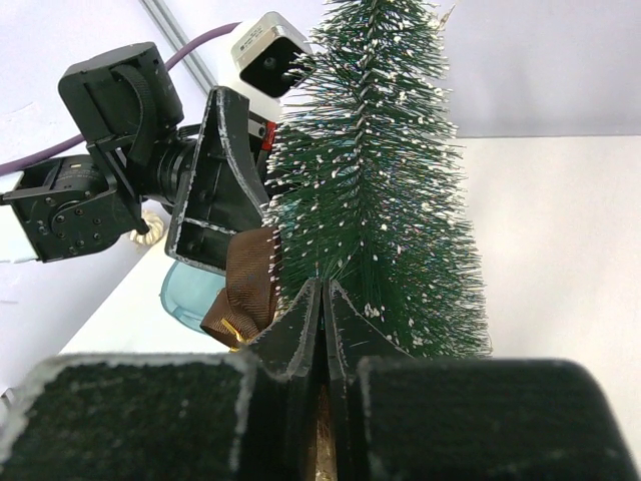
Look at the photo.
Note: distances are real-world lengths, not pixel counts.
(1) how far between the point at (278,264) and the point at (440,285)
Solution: 6.3cm
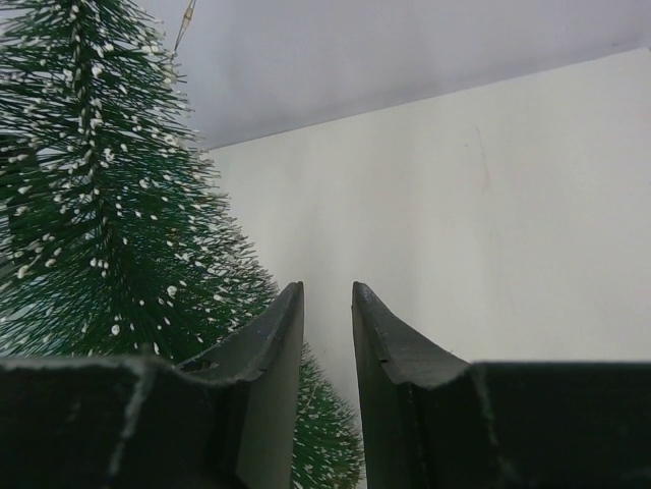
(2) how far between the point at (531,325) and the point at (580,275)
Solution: 6.9cm
